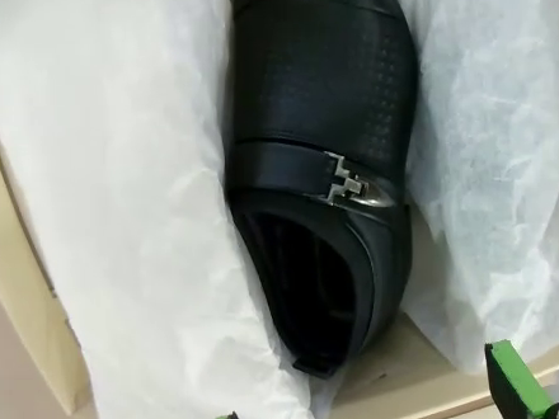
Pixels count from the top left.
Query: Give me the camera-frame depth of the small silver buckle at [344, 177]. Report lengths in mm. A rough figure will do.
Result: 196 mm
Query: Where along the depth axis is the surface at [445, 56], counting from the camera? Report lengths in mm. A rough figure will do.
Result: 190 mm
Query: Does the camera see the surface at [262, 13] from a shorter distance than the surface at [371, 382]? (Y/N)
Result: Y
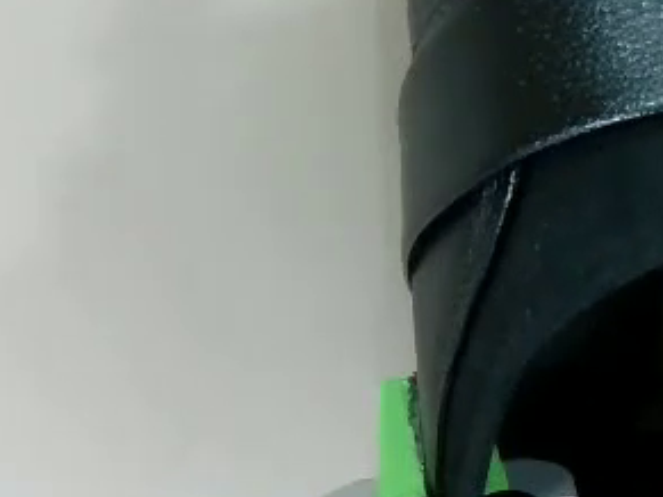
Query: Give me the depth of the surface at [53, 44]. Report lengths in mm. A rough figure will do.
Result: 161 mm
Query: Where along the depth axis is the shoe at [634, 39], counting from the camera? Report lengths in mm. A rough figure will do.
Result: 78 mm
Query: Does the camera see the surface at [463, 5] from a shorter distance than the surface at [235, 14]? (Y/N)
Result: Y
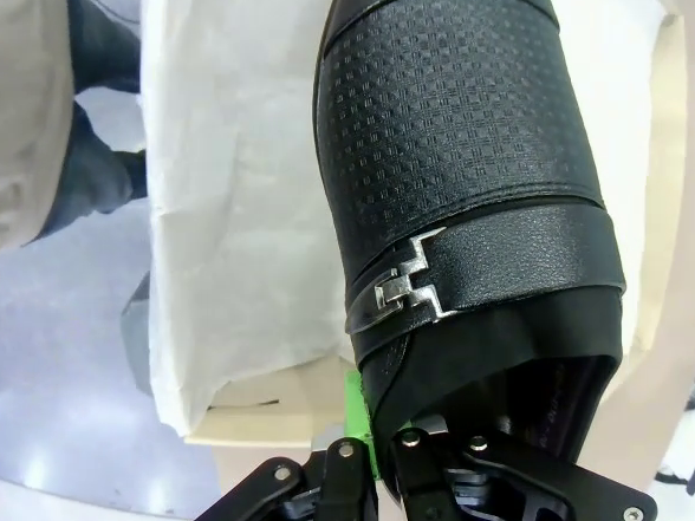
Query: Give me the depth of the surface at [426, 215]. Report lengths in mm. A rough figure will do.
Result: 105 mm
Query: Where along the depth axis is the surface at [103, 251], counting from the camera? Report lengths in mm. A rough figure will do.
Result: 1210 mm
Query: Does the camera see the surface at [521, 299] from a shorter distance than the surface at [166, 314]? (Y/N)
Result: Y
